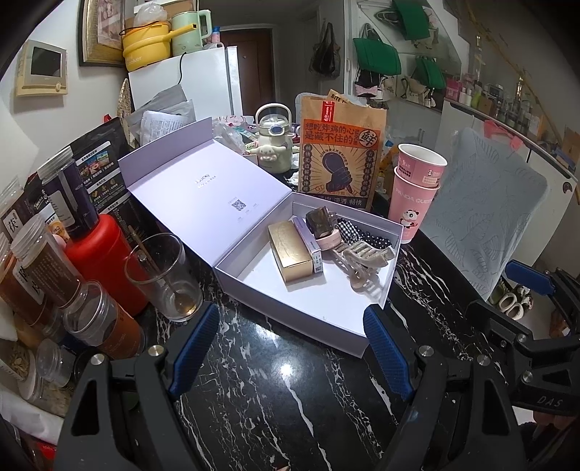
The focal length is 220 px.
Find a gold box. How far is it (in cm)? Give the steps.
Position in the image: (293, 257)
Endpoints: (274, 255), (304, 245)
Span in the image = √((304 - 274)² + (255 - 245)²) = 32 px
Real span ≈ 4.9 cm
Depth = focal length · real span / span in the image = 220 · 4.9 / 32 = 33.7 cm
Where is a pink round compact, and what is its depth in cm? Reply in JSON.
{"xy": [327, 242], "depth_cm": 34.8}
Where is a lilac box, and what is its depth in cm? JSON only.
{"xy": [218, 201], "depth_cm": 34.8}
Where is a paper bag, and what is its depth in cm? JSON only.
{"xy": [343, 136], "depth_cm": 34.5}
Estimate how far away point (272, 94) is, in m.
3.326
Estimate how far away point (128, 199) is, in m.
0.311
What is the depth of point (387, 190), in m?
1.841
